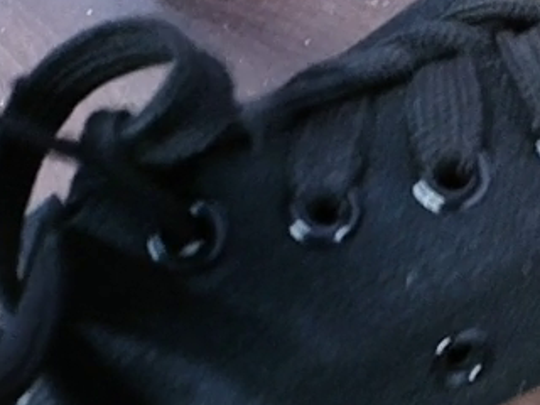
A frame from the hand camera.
what depth is the spot at pixel 226,144 at
[millimetres] Roughly is fine.
around 70 millimetres
the depth at the spot at pixel 503,29? [millimetres] Roughly is fine.
around 75 millimetres
Tell me how far into the scene the spot at pixel 525,12 sits, measured from the camera. [millimetres] Roughly is fine.
around 74 millimetres
In this picture, how far from the camera is the spot at pixel 73,324? [millimetres] Roughly is fine.
around 67 millimetres
Range to the spot at pixel 323,54? [millimetres] Roughly is fine.
around 161 millimetres
Is the spot at pixel 496,71 in excess of 100 millimetres from the lens?
no
Quick one: depth of the spot at pixel 174,361? [millimetres] Roughly is fine.
around 67 millimetres
